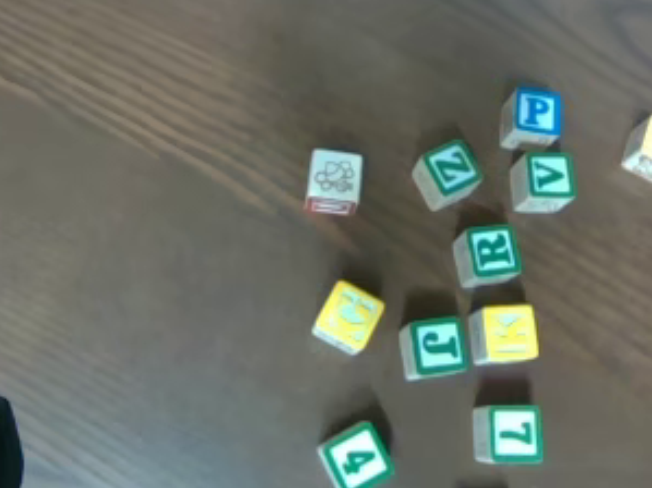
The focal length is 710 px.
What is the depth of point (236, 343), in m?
0.411
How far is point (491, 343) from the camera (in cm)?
40.0
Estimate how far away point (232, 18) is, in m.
0.482
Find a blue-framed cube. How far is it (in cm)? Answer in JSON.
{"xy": [533, 112], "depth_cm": 45.3}
